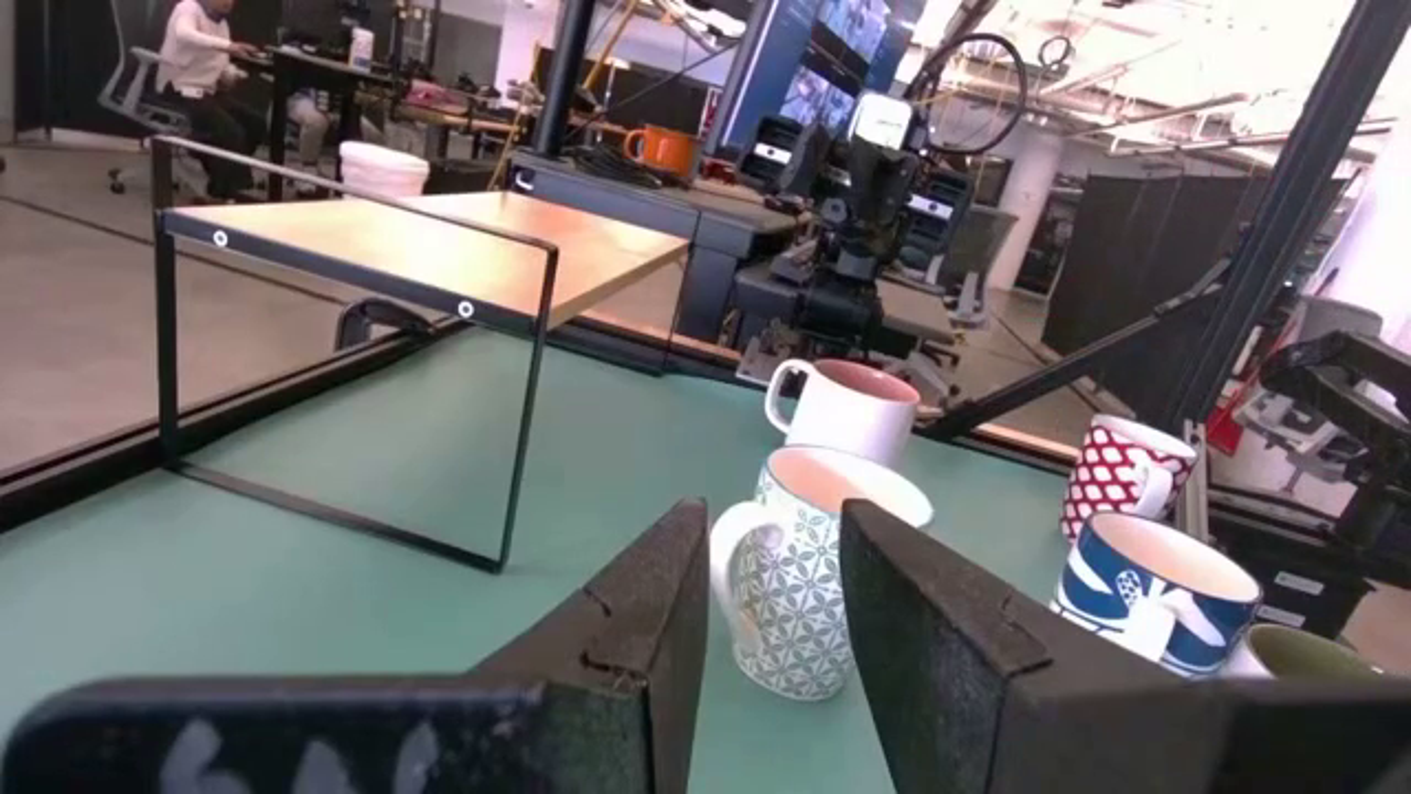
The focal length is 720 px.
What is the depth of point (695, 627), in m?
0.09
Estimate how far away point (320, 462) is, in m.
0.44
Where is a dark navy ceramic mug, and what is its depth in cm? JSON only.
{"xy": [1154, 592], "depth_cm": 33.6}
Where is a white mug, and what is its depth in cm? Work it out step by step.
Location: (777, 581)
Edge pixels: (743, 671), (856, 456)
Apparent size = √((856 − 743)² + (671 − 456)²) = 243 px
Actual size ≈ 12.2 cm
Depth = focal length × actual size ÷ apparent size = 720 × 12.2 ÷ 243 = 36.1 cm
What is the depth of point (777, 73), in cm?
94.2
